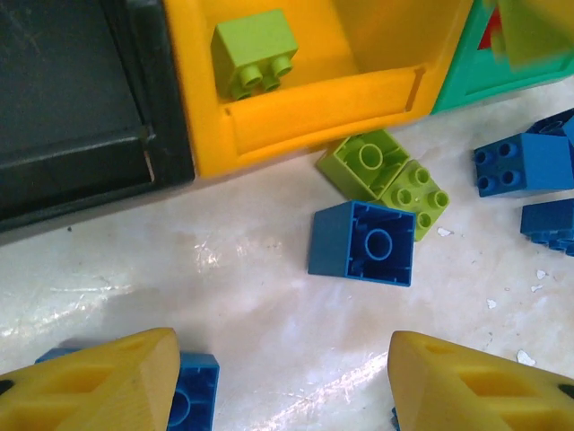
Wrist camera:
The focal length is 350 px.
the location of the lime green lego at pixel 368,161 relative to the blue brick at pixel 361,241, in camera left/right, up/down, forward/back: 1.1 cm right, 3.9 cm up and 3.3 cm forward
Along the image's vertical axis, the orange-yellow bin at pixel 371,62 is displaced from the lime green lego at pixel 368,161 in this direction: up.
